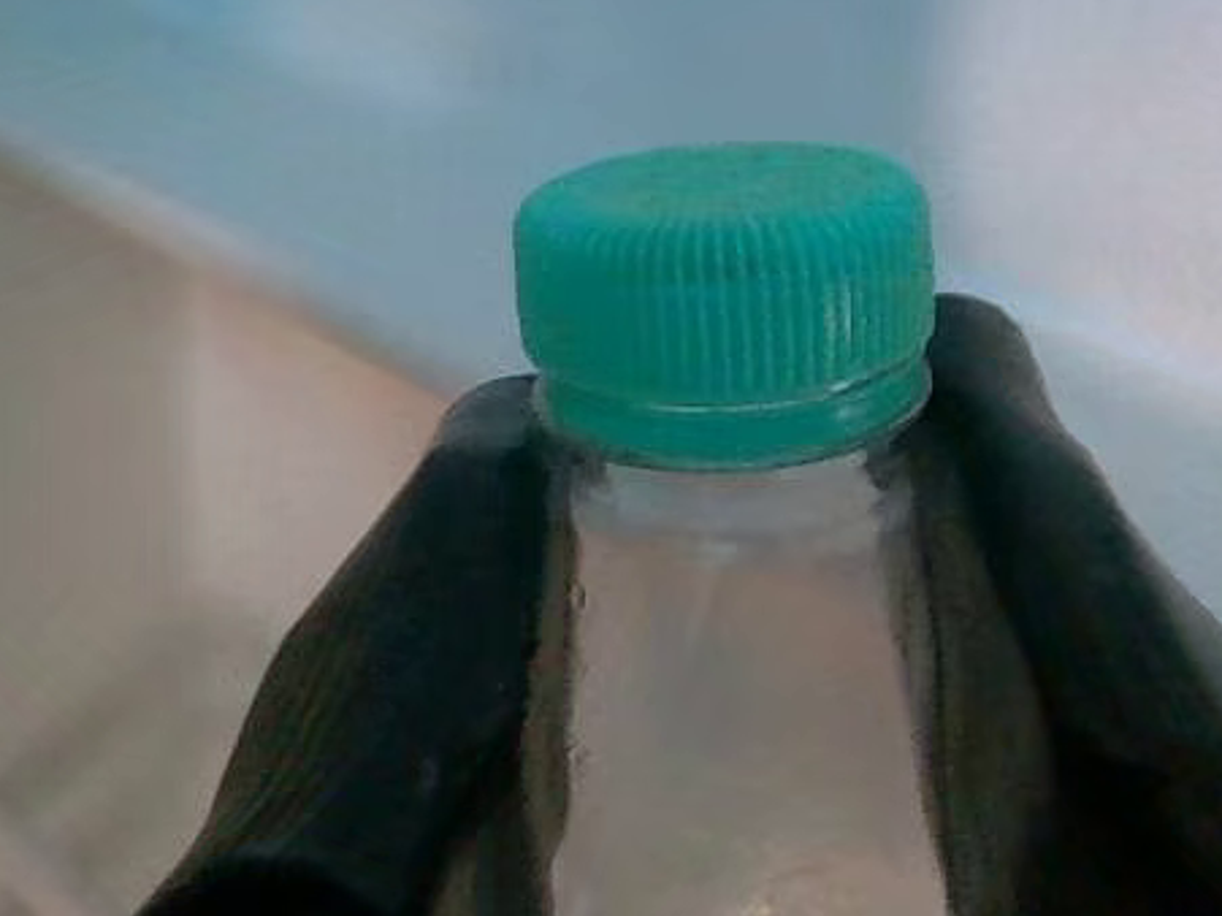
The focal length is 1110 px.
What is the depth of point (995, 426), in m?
0.075
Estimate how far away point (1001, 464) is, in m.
0.072
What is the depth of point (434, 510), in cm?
7.4
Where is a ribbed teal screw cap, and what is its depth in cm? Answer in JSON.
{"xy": [724, 302], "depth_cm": 7.0}
